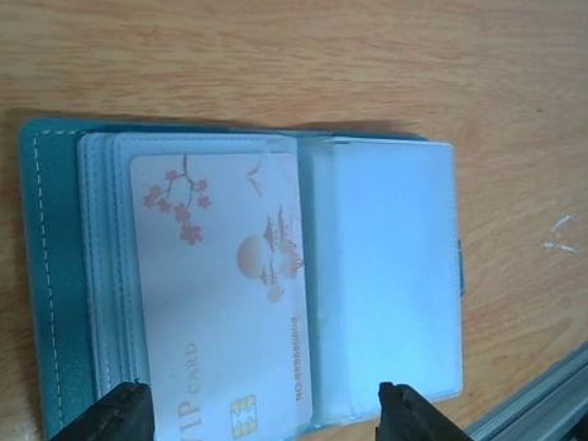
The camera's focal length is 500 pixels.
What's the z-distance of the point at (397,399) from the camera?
0.088 m
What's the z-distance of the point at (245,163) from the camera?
0.140 m
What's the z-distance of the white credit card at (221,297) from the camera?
0.135 m
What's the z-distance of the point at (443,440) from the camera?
0.071 m
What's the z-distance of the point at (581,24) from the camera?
0.318 m
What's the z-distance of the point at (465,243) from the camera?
0.238 m
